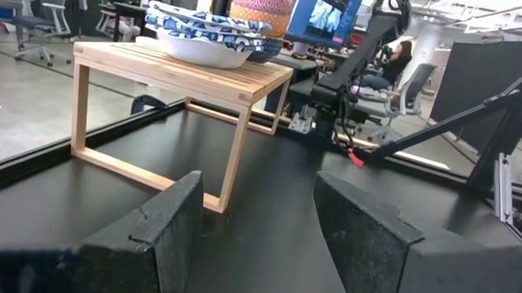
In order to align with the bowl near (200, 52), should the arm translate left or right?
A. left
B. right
A
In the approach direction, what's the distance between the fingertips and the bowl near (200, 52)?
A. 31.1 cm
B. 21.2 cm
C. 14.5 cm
A
